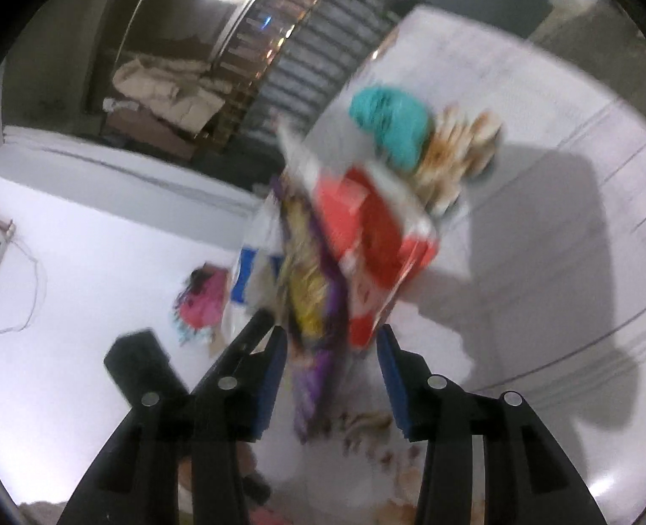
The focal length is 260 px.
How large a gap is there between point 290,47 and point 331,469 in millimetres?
2344

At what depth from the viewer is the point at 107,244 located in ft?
3.342

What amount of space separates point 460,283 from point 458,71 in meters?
0.204

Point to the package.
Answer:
[367,237]

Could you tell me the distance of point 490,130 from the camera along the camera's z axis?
0.146 metres

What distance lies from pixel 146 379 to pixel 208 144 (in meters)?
2.151

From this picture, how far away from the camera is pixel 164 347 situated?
1.223 metres

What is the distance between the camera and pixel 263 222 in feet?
1.775

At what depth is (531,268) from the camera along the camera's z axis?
110 mm

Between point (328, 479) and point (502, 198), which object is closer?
point (502, 198)

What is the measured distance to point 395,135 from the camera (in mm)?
182

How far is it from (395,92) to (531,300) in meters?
0.182

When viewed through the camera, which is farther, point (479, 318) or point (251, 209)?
point (251, 209)

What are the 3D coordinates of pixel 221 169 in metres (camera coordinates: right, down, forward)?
(-0.828, -0.761, 1.923)

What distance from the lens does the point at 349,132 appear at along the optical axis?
0.314 metres

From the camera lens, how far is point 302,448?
232mm

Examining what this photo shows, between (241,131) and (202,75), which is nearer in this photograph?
(202,75)

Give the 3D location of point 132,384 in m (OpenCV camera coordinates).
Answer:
(-0.153, 0.095, 0.149)
